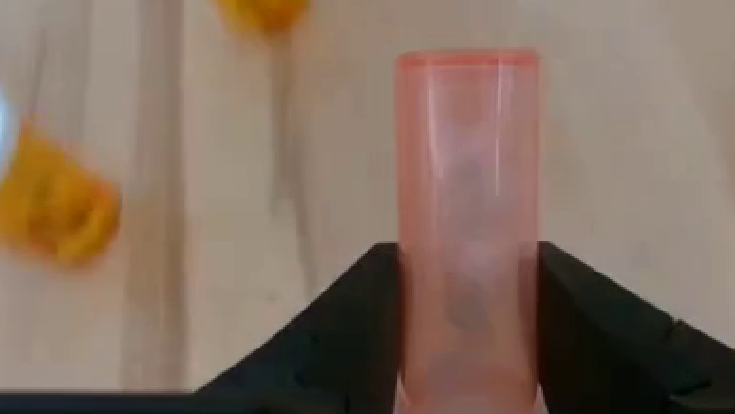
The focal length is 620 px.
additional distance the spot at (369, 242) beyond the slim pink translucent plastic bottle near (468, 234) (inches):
4.9
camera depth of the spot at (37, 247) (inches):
8.6
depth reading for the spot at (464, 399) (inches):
3.6
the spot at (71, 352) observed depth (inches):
8.8
